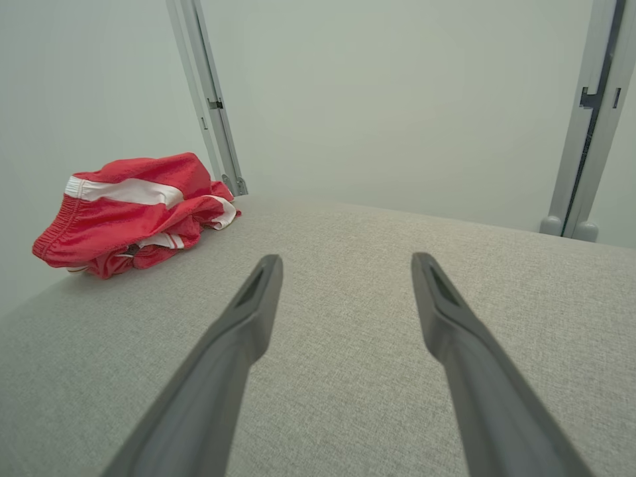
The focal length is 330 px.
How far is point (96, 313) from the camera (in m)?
0.363
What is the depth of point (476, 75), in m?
0.670
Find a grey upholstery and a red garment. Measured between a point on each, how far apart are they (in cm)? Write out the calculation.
Grey upholstery: pixel (625, 325), depth: about 26.2 cm
Red garment: pixel (139, 206), depth: about 42.0 cm
Gap across the image: about 50.4 cm
Depth gap = 42.0 - 26.2 = 15.8 cm
Distance = sqrt(gap across the image^2 + depth gap^2) = sqrt(50.4^2 + 15.8^2) = 52.8 cm
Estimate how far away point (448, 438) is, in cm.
20.4
